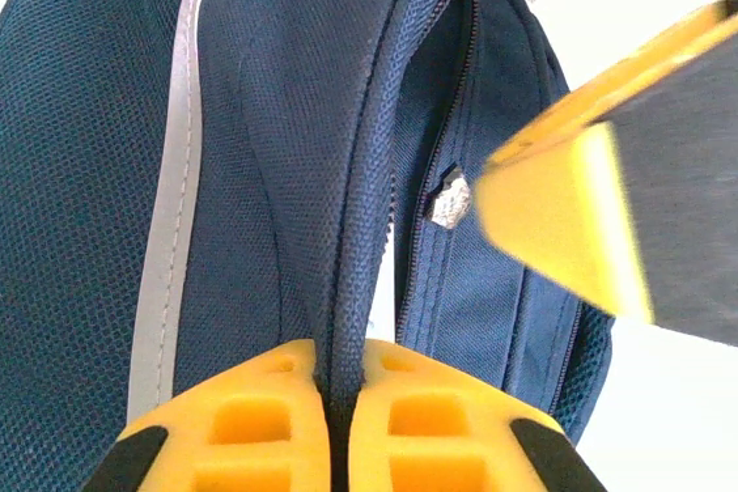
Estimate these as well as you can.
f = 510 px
**Suppose the image is mirrored so that its left and right trade places. Is the backpack @ (174, 144) then on the right or left side?
[a] left
[b] right**
[b]

**Turning the image 90 degrees counterclockwise, in which half would the backpack @ (174, 144) land, top or bottom?
[a] top
[b] bottom**
[b]

